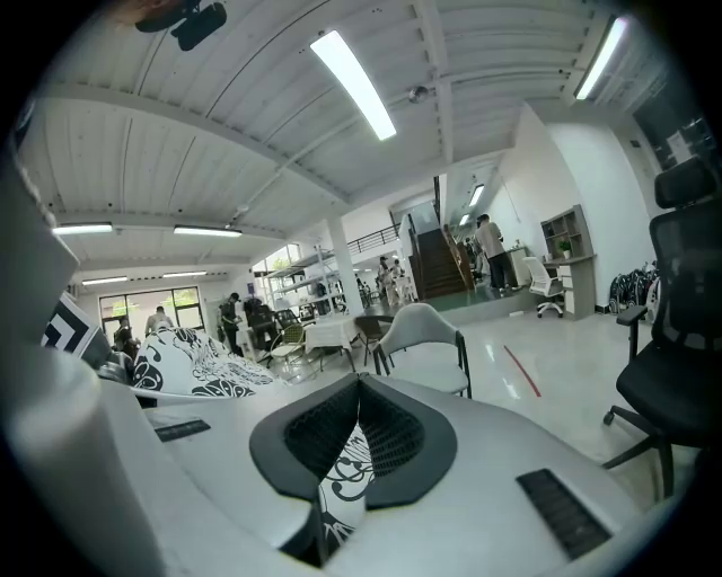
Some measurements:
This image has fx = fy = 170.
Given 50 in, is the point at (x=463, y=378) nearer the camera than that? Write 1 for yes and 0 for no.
1
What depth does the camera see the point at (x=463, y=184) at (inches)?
127.2 in or so.
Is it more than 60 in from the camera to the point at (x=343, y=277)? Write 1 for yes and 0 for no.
1
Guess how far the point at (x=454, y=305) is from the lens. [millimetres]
Close to 2768 mm.
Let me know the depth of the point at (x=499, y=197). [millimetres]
Roughly 2951 mm from the viewpoint.
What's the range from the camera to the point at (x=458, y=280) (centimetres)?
Looks like 438.0 cm.
